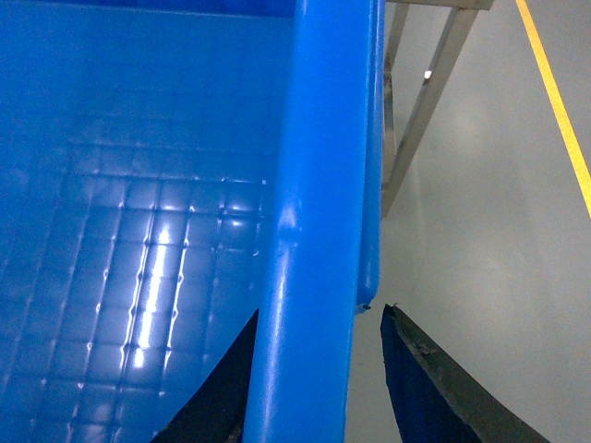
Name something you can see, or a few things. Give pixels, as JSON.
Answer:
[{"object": "metal frame leg", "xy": [429, 92]}]

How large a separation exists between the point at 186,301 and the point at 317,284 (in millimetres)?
168

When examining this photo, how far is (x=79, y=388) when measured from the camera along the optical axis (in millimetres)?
208

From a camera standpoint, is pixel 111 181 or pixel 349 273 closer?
pixel 349 273

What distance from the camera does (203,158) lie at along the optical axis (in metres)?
0.24

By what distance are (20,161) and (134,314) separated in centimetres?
13.2

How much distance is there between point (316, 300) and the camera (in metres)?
0.07

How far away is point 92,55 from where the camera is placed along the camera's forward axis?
0.848ft

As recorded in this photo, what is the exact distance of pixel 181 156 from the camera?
0.24 meters

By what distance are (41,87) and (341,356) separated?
0.957ft

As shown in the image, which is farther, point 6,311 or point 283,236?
point 6,311

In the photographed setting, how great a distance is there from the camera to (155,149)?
24.4 cm

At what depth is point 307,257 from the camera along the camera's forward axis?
6.9 cm

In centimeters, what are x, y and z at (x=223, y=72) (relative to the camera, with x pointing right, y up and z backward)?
(-5.4, 10.8, -25.4)

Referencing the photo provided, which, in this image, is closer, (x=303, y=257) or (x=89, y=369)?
(x=303, y=257)

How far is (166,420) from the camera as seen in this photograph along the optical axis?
0.552ft

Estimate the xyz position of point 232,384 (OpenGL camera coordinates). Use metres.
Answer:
(-0.012, -0.027, -0.063)

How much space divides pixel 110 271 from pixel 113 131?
0.10 m
